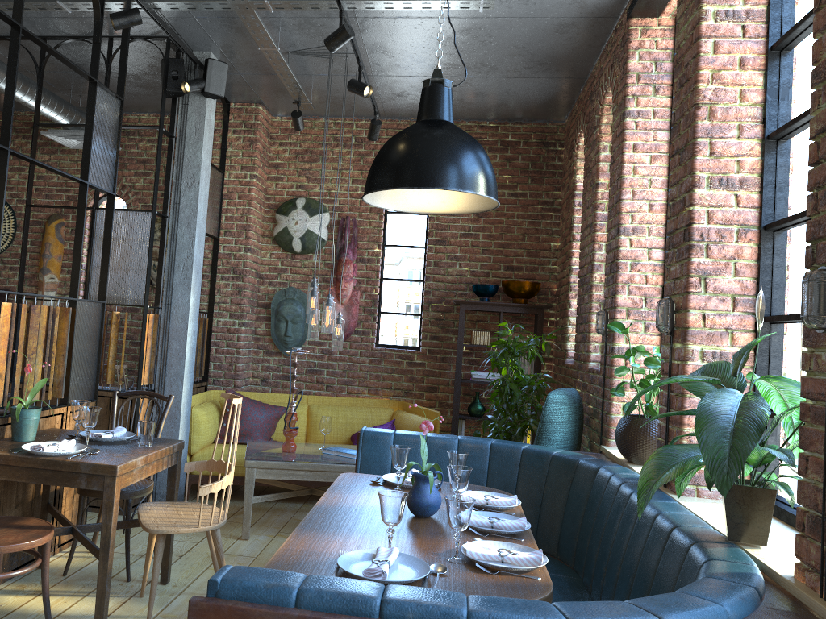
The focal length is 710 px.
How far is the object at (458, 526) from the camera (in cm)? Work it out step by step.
Edge pixels: (458, 498), (458, 564)
Physical size ≈ 20.3 cm
Apparent size = 564 - 498 = 66 px
Depth = focal length · physical size / apparent size = 710 · 20.3 / 66 = 218.4 cm
